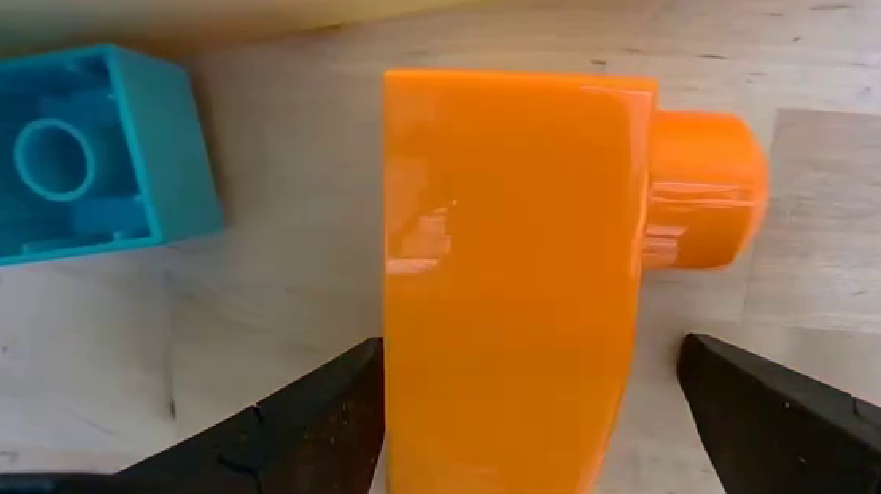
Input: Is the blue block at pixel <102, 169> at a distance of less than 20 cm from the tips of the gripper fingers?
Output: Yes
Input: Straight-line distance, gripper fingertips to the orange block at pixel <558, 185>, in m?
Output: 0.048
